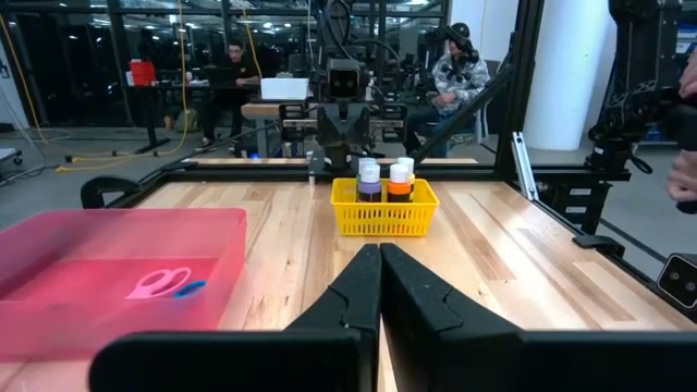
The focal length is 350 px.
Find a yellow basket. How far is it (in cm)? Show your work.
Position in the image: (395, 219)
Edge pixels: (333, 207), (436, 207)
Size in pixels = 436 - 333 = 103 px
Actual size ≈ 14.4 cm
Distance from the camera = focal length · actual size / size in pixels = 350 · 14.4 / 103 = 48.9 cm
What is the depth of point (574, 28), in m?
3.710
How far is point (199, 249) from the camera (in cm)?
45.9
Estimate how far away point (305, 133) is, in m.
0.524
